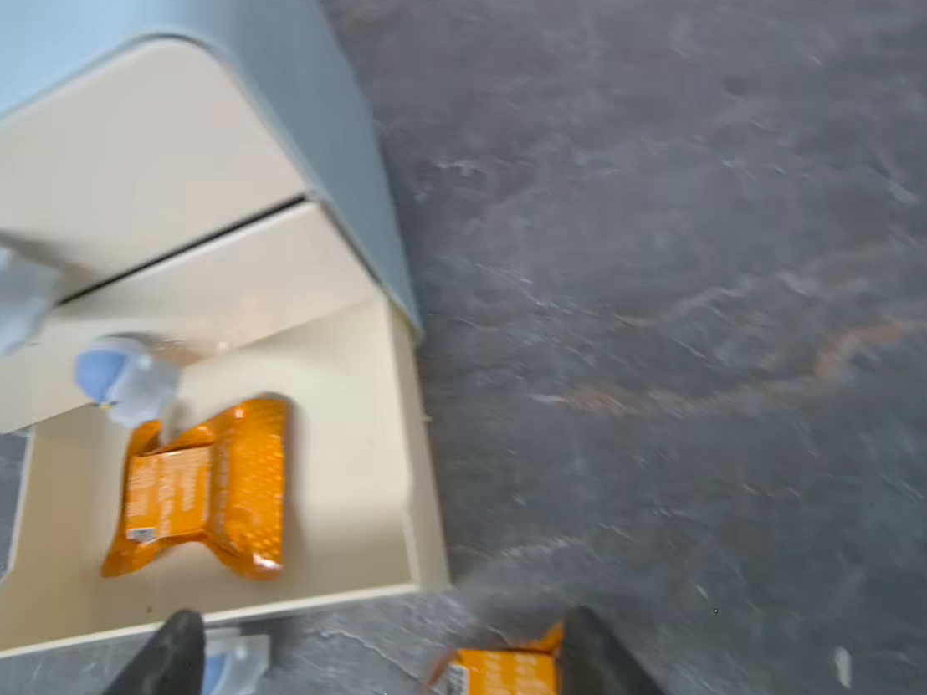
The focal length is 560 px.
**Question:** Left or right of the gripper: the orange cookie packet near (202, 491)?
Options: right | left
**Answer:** left

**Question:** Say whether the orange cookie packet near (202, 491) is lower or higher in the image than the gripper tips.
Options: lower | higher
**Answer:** higher

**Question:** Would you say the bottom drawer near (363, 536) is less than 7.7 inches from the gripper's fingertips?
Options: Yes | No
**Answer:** Yes

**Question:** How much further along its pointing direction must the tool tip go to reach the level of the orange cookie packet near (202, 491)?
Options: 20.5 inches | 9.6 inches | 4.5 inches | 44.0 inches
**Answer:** 4.5 inches

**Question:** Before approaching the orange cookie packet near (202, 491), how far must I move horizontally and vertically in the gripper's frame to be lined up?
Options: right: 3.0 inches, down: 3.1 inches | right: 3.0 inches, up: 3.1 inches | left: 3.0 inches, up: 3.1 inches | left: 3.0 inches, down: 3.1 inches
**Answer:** left: 3.0 inches, down: 3.1 inches

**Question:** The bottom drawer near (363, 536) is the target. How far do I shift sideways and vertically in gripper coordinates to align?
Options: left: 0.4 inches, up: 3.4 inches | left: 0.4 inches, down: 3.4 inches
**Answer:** left: 0.4 inches, down: 3.4 inches

